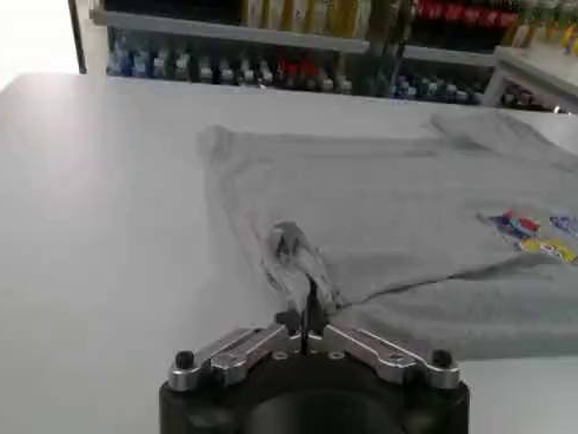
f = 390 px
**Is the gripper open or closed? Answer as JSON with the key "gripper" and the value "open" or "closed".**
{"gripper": "closed"}

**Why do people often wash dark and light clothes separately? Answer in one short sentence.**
Dye from dark clothes can run and stain lighter ones.

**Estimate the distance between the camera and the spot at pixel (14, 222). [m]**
0.296

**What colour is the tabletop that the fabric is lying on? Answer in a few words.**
White

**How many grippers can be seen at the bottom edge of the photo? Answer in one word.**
One

